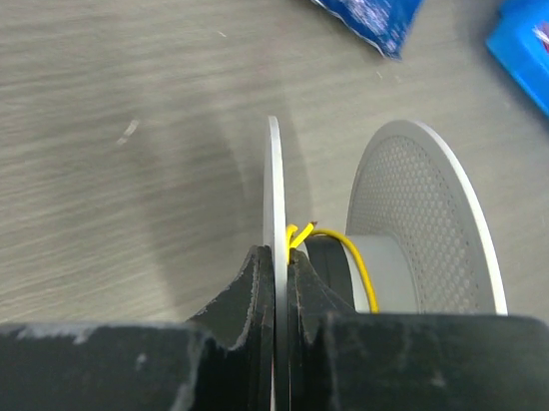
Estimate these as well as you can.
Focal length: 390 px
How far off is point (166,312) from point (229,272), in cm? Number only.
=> 6.0
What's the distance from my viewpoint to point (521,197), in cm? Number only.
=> 43.4
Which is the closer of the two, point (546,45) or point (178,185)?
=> point (178,185)
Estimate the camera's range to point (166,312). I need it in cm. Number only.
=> 32.4
